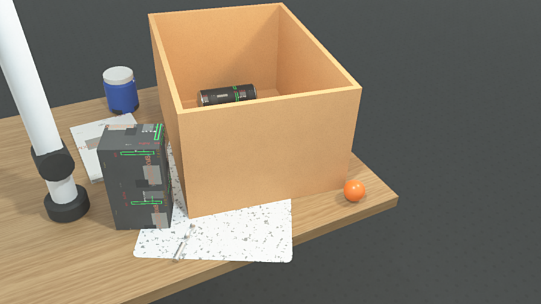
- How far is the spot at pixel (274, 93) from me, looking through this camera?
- 114.9 centimetres
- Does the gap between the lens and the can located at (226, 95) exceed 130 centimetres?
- nope
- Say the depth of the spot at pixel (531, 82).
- 258.2 centimetres
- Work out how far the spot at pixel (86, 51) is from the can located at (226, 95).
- 199.5 centimetres
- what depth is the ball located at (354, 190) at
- 83.1 centimetres
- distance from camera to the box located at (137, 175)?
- 71.0 centimetres
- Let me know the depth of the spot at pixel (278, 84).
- 114.2 centimetres
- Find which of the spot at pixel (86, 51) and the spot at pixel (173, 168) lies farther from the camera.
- the spot at pixel (86, 51)
